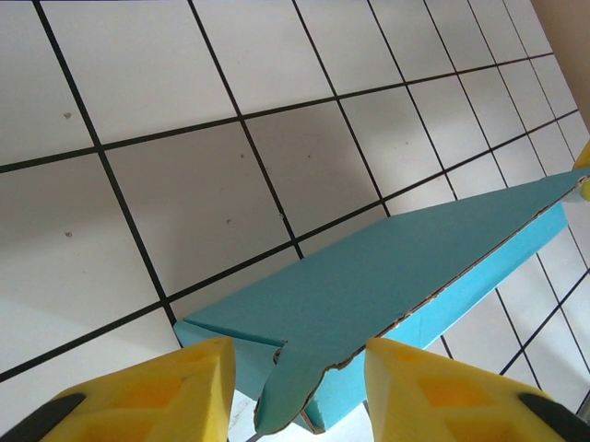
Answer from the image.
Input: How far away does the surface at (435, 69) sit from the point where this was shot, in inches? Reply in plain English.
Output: The surface at (435, 69) is at a depth of 16.1 inches.
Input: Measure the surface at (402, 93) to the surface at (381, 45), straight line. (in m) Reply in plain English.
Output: As the crow flies, the surface at (402, 93) to the surface at (381, 45) is 0.054 metres.
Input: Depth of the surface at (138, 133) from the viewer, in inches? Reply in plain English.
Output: The z-distance from the camera to the surface at (138, 133) is 9.1 inches.
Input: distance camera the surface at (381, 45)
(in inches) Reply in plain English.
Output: The camera is separated from the surface at (381, 45) by 14.6 inches.
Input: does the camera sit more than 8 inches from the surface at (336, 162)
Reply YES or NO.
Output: YES.
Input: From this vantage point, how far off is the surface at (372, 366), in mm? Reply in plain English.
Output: In camera coordinates, the surface at (372, 366) has a depth of 86 millimetres.
